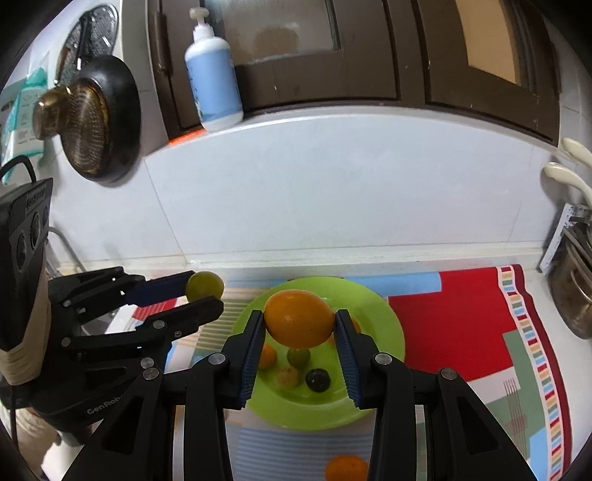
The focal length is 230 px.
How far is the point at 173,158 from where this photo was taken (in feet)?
0.853

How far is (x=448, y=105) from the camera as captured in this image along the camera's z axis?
22.7cm

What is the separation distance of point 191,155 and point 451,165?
340mm

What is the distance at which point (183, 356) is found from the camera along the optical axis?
0.907 feet

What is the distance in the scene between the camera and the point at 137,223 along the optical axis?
0.337 m

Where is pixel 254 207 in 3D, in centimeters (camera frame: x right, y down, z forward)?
(-6.1, -6.4, 30.1)

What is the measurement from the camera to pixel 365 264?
0.325 meters

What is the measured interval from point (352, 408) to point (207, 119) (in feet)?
1.221

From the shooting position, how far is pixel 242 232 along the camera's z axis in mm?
330

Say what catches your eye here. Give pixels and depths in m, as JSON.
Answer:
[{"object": "large orange", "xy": [299, 324], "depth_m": 0.103}, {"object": "small green fruit", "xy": [298, 356], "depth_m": 0.239}, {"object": "colourful mat", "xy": [481, 333], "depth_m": 0.231}, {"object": "dark fruit", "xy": [317, 379], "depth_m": 0.214}]

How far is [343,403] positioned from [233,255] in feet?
0.887

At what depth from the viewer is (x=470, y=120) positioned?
21.0cm

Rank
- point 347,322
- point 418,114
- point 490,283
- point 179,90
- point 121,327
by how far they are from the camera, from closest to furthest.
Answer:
point 347,322, point 418,114, point 179,90, point 490,283, point 121,327

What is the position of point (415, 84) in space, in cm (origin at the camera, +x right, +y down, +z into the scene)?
(16.1, -23.7, 22.0)

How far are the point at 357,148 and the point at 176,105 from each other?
0.949ft

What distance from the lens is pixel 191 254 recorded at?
1.216ft

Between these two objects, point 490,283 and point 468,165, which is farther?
point 490,283
